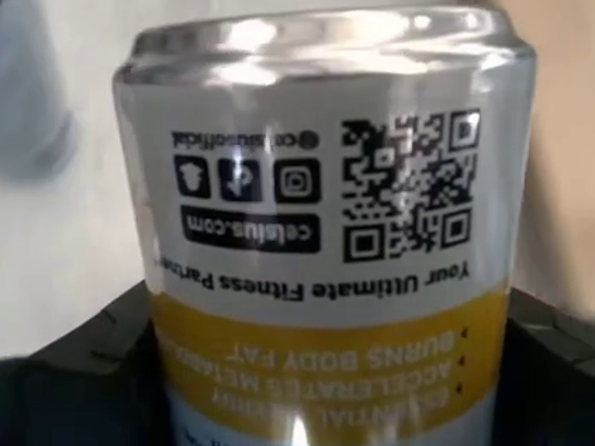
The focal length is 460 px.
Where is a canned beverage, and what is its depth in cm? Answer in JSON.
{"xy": [325, 127], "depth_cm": 5.0}
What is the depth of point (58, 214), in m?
0.275
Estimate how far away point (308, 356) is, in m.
0.058
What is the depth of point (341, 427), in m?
0.060
